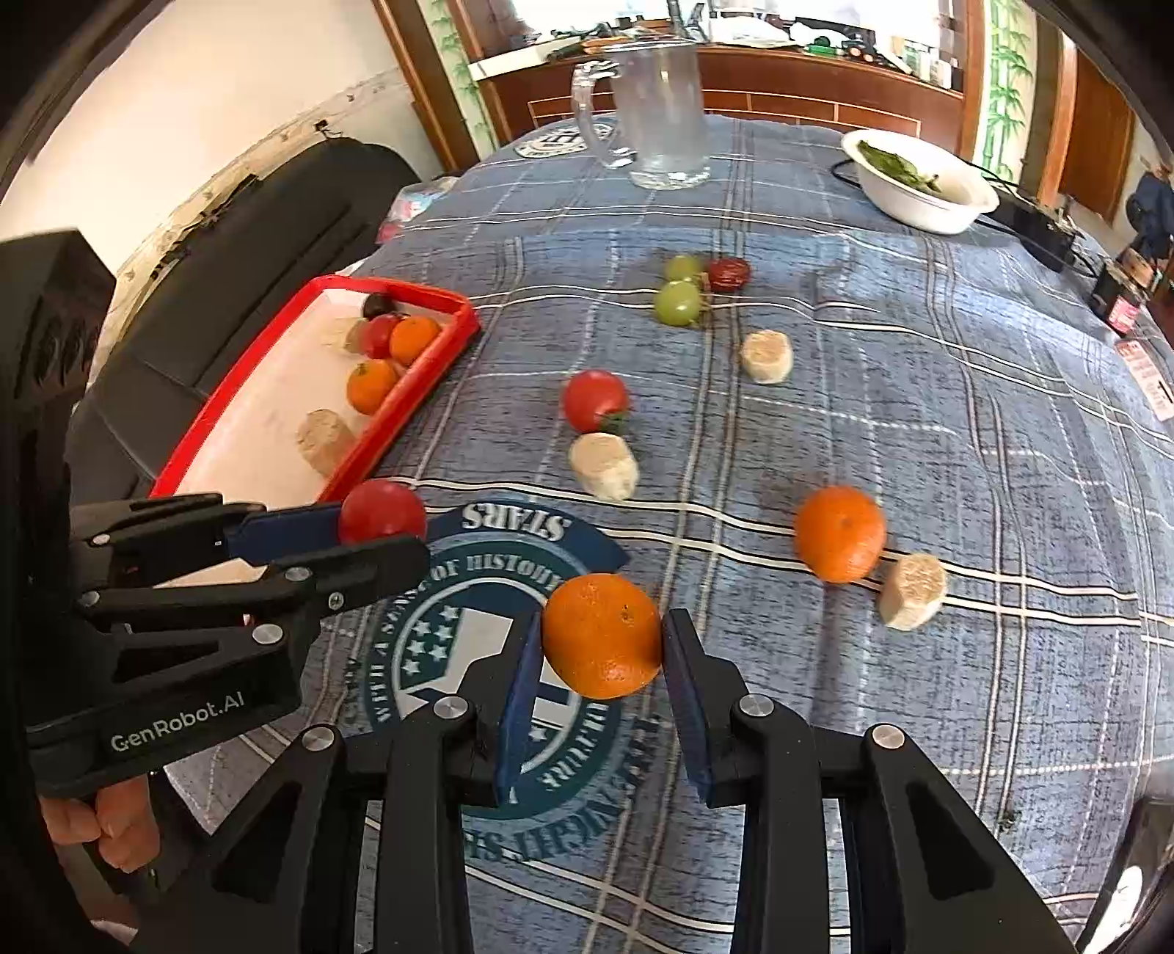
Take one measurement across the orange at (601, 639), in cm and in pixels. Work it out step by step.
Physical span ≈ 3.5 cm
Edge pixels: (600, 573), (603, 701)
Apparent span = sqrt((603 - 600)^2 + (701 - 573)^2) = 128 px
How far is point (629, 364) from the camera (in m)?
0.235
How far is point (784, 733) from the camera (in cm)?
6.8
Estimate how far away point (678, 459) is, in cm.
20.1
